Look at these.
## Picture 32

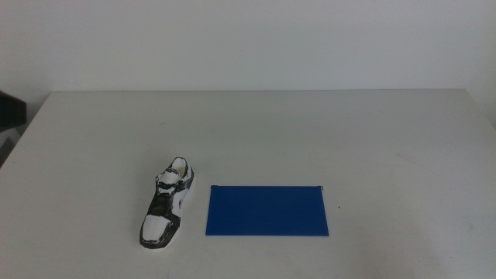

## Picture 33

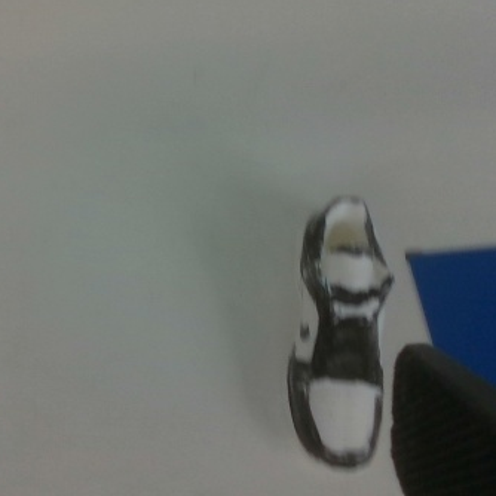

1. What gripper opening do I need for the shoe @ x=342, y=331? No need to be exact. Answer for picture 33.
43 mm.
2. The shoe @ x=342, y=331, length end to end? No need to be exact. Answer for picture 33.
152 mm.
